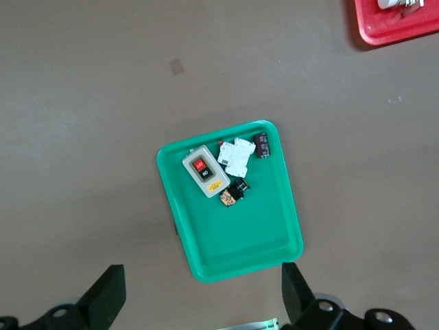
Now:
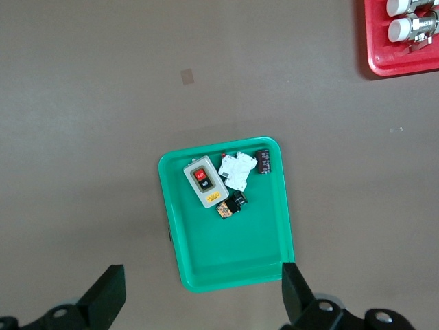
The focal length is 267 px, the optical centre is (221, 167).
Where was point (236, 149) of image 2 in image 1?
[234, 135]
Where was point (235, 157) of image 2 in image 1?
[233, 143]
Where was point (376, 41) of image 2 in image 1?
[366, 10]
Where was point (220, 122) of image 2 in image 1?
[214, 109]
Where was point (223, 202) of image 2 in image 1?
[226, 190]
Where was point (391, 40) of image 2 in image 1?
[381, 7]
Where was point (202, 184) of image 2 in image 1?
[202, 174]
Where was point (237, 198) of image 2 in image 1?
[239, 184]
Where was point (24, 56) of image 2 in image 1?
[9, 62]
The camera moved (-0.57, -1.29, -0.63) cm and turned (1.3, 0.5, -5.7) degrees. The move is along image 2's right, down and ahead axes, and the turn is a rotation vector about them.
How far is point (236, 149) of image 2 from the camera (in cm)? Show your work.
Match in image 1: (234, 135)
Lens distortion: small
With the camera's turn undone = (234, 135) rotated by (-1.3, -0.5, 5.7) degrees = (234, 142)
Parallax in y = 142 - 149 = -7 px, too small to triangulate
Depth by eye ~ 57.6 cm
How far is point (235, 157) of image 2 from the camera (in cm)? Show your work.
Match in image 1: (233, 143)
Lens distortion: small
With the camera's turn undone = (233, 143) rotated by (-1.3, -0.5, 5.7) degrees = (233, 150)
Parallax in y = 150 - 157 = -7 px, too small to triangulate
Depth by eye ~ 57.8 cm
